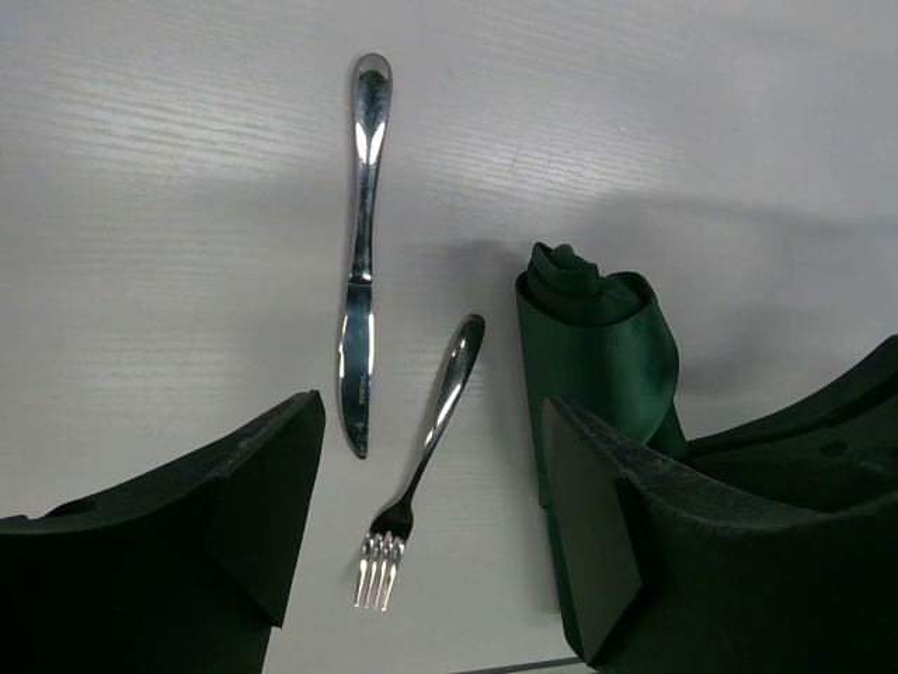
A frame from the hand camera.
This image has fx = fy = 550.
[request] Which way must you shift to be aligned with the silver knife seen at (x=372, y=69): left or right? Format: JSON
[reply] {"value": "left"}
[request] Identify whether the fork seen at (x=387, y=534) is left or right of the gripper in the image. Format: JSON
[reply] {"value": "left"}
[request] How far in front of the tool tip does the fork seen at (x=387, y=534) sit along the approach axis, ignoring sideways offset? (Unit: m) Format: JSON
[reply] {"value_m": 0.027}
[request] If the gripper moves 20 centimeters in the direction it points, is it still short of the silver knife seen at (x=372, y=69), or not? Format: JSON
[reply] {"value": false}
